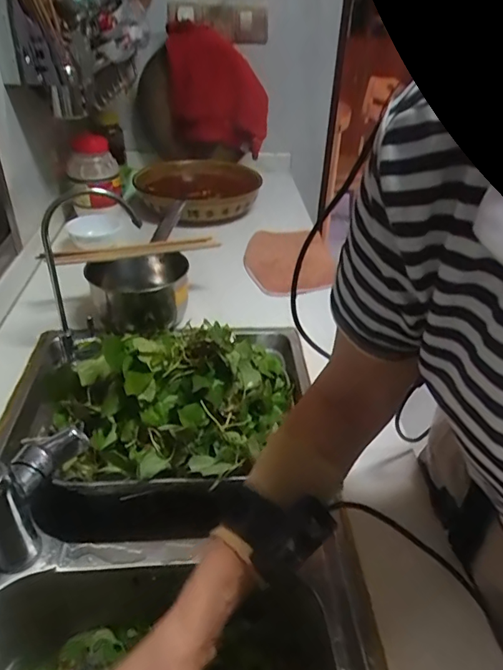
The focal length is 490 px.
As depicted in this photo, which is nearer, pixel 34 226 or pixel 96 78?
pixel 96 78

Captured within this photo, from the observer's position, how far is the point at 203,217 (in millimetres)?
1138

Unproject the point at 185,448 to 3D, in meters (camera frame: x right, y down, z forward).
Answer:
(-0.082, 0.140, 0.599)

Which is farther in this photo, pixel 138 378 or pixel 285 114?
pixel 285 114

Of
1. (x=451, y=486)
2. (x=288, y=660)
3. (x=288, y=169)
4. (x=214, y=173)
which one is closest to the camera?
(x=451, y=486)

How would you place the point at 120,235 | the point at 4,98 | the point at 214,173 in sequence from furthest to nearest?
1. the point at 214,173
2. the point at 120,235
3. the point at 4,98

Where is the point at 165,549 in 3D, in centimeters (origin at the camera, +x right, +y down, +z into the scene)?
(-9.1, 22.8, 51.3)

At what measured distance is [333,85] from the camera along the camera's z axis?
141.9 centimetres

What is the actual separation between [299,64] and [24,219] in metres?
0.865

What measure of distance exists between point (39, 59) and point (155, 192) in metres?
0.435

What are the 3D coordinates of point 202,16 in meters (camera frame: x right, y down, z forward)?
(-0.129, -0.838, 1.276)

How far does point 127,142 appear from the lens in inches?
55.28

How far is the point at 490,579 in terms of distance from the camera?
1.389 ft

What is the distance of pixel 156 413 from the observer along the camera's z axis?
2.006 feet

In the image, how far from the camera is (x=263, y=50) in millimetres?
1304

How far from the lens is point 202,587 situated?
1.239 feet

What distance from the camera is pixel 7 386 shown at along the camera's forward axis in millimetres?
763

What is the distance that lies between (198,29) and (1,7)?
56.3 centimetres

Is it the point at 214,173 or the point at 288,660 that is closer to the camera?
the point at 288,660

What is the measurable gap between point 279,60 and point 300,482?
4.156 ft

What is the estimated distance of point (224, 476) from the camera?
1.857ft

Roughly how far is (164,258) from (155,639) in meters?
0.588

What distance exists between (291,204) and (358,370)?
1160mm
